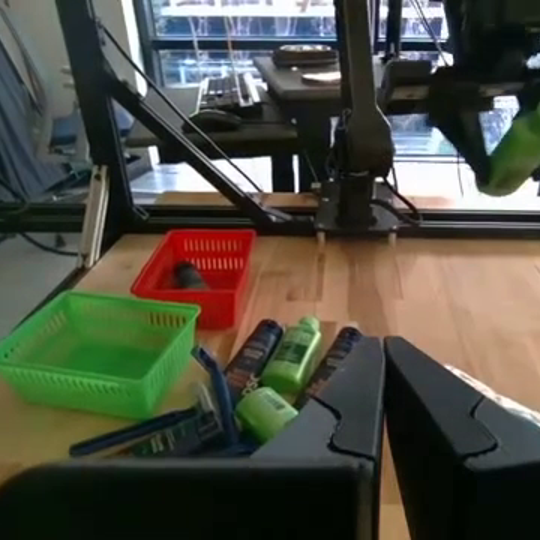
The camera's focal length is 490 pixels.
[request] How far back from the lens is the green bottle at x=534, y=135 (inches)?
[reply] 13.9 in, roughly.
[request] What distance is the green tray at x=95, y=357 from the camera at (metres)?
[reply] About 0.488 m from the camera.
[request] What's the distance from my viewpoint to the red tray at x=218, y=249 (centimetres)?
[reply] I'd estimate 63.3 cm.
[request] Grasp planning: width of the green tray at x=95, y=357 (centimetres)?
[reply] 15.8 cm
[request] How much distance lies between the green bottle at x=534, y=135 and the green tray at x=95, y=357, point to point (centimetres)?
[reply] 45.2 cm
